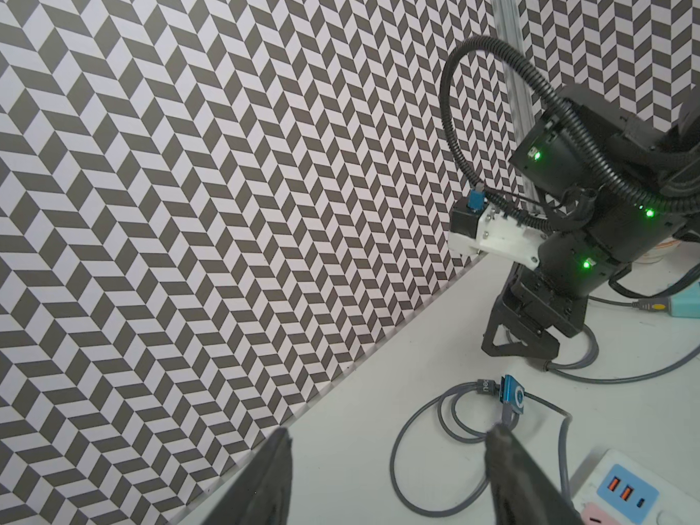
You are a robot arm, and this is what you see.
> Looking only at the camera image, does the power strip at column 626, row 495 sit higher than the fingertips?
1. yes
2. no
2. no
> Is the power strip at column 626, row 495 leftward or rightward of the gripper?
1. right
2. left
1. right
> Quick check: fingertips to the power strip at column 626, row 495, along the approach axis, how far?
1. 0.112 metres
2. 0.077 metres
1. 0.112 metres
